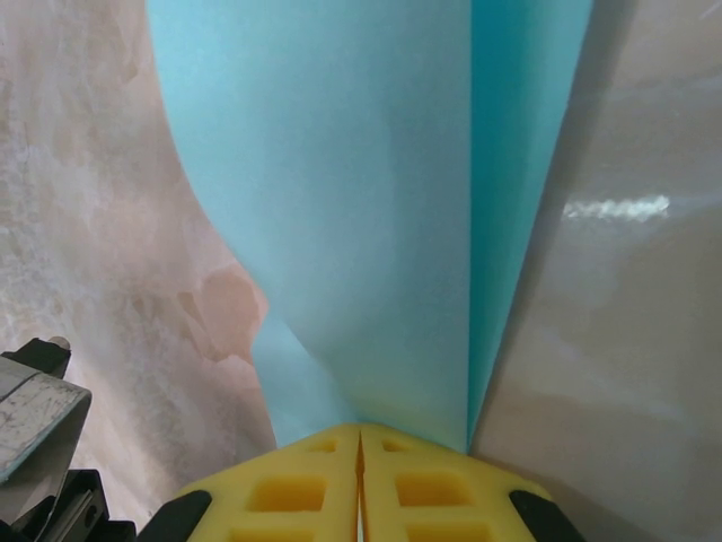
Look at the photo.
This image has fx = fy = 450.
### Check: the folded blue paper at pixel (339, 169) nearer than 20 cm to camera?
Yep.

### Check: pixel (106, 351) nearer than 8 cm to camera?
Nope.

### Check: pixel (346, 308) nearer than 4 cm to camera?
Nope.

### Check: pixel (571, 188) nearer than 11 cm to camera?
Yep.

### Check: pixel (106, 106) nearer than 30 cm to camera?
Yep.

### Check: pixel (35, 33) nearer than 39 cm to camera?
Yep.

